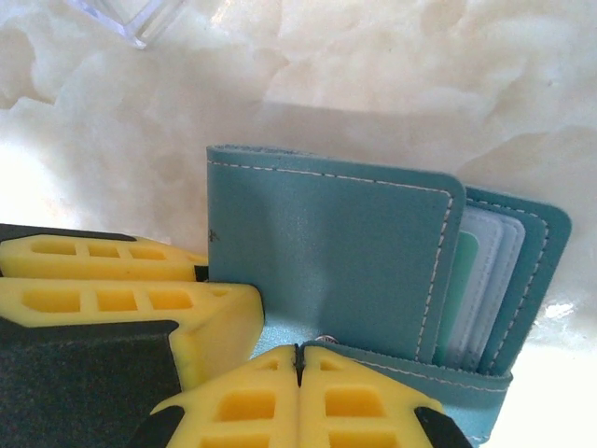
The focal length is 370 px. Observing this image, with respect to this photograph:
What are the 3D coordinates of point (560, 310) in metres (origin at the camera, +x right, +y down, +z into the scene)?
(0.064, 0.020, 0.089)

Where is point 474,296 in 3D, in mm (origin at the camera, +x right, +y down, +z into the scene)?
(40, 16, 84)

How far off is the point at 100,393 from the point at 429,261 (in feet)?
0.230

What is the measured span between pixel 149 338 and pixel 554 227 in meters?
0.086

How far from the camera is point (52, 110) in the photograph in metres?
0.134

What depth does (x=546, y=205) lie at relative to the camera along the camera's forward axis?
77mm

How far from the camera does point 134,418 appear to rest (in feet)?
0.230

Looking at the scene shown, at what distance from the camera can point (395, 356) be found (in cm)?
9.1

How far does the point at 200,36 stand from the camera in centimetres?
10.2

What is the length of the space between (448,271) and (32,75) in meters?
0.155

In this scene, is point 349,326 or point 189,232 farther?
point 189,232

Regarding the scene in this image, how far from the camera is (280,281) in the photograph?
0.097 metres

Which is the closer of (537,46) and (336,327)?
(537,46)

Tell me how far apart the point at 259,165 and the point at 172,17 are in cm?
5.4

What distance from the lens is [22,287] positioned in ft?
0.247

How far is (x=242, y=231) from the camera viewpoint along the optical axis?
97 millimetres

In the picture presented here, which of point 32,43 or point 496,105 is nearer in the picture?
point 496,105

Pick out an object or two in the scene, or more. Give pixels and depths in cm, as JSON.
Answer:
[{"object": "teal-green credit card", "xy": [456, 281], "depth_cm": 8.4}]
